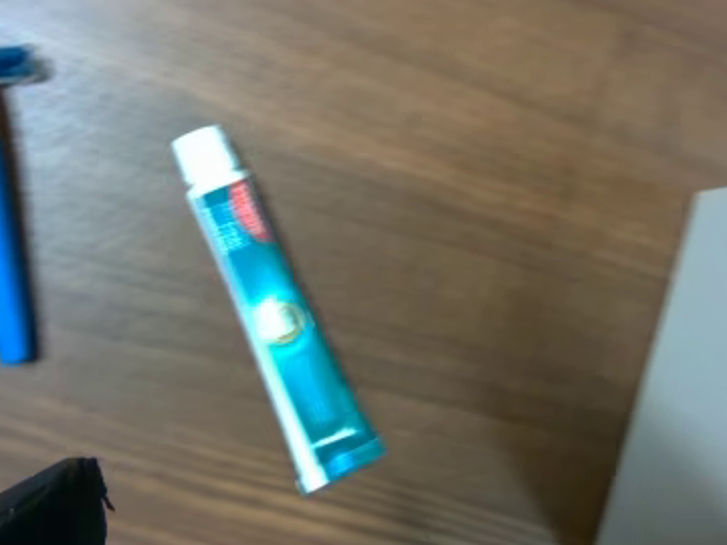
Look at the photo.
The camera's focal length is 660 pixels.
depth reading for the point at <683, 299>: 27 centimetres
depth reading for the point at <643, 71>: 28 centimetres
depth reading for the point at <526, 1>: 27 centimetres
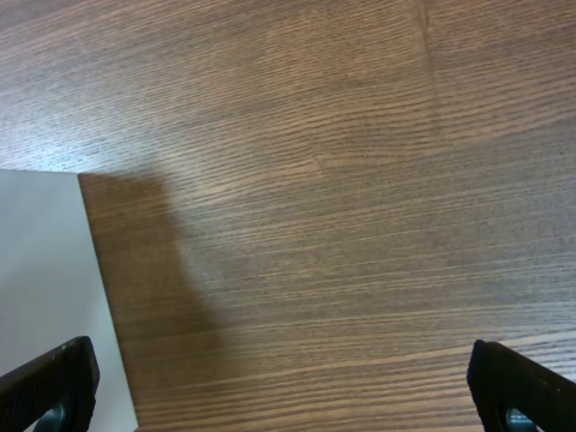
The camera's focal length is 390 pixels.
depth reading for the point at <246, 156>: 25 centimetres
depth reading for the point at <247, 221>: 25 centimetres
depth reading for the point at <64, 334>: 23 centimetres
